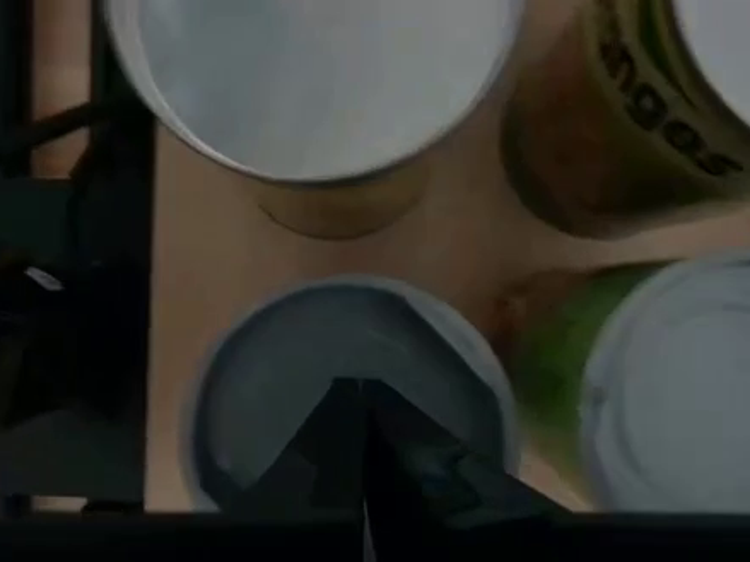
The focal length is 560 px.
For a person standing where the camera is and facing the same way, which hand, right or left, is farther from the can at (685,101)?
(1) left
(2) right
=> (1)
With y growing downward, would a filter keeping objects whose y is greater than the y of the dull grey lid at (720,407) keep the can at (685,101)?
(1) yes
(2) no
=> (2)
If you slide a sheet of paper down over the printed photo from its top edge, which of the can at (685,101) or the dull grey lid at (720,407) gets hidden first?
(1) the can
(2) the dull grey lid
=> (1)
